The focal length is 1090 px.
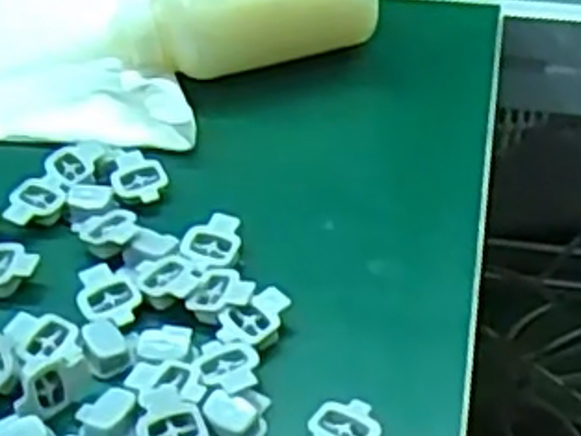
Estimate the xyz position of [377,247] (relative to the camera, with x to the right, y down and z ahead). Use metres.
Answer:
(0.034, 0.011, 0.421)

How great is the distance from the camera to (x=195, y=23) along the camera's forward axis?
0.472 metres

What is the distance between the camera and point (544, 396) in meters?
1.286

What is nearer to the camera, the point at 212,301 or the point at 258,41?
the point at 212,301

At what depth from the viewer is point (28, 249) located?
1.364 feet

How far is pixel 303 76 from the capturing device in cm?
50.6

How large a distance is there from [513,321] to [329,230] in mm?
903

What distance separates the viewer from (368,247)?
0.419 metres

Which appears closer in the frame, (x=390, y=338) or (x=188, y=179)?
(x=390, y=338)

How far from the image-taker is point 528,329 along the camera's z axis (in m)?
1.280

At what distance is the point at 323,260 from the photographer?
413mm

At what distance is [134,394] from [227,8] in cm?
18.8

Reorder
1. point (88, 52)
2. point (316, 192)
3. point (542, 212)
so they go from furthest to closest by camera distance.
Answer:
1. point (542, 212)
2. point (88, 52)
3. point (316, 192)

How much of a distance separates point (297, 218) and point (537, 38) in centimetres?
20.6

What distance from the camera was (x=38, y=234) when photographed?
1.396ft

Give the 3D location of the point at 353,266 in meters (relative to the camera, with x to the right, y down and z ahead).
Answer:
(0.024, 0.018, 0.413)

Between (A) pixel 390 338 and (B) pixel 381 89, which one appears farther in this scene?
(B) pixel 381 89

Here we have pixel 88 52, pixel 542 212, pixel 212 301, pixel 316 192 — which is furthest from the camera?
pixel 542 212

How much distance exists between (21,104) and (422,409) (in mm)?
233

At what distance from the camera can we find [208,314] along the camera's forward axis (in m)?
0.388

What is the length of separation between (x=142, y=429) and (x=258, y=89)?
0.202 meters

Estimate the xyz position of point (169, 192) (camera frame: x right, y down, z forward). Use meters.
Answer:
(-0.049, -0.011, 0.442)

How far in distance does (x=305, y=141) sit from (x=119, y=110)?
86mm
